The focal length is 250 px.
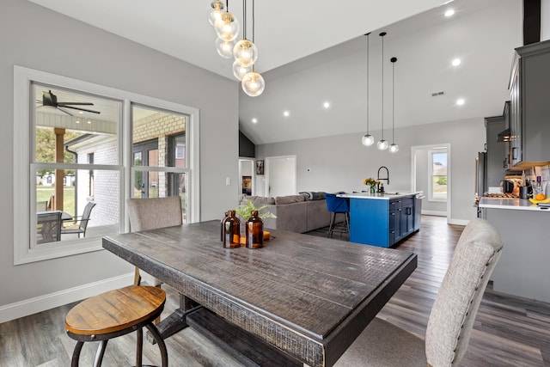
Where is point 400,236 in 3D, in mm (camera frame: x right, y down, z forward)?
(2287, 968, 4617)

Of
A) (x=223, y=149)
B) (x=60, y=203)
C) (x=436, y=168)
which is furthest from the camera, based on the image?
(x=436, y=168)

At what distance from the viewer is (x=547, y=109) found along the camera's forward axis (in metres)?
2.40

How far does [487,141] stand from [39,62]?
770 cm

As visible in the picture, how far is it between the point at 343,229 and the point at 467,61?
437cm

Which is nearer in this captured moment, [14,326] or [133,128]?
[14,326]

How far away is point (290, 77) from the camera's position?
7.25 metres

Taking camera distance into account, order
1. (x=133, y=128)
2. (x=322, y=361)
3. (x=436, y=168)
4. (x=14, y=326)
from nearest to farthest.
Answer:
1. (x=322, y=361)
2. (x=14, y=326)
3. (x=133, y=128)
4. (x=436, y=168)

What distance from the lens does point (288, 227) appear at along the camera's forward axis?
16.3 ft

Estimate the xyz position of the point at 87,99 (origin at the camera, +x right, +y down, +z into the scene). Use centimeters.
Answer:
(-192, -86, 261)

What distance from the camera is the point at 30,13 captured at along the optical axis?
2217mm

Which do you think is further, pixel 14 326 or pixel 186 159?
pixel 186 159

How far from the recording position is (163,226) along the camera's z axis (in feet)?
7.59

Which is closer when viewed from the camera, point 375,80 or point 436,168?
point 375,80

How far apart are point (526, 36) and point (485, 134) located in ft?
12.0

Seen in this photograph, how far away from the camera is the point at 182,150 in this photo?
3377mm

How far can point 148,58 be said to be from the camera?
297 cm

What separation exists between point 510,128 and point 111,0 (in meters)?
5.23

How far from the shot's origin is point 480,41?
16.0 ft

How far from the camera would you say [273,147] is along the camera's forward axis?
10445 mm

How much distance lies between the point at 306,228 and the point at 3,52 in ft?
16.0

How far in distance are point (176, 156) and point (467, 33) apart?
574 cm

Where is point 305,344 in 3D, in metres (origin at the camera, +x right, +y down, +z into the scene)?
(0.08, 0.42, 0.66)
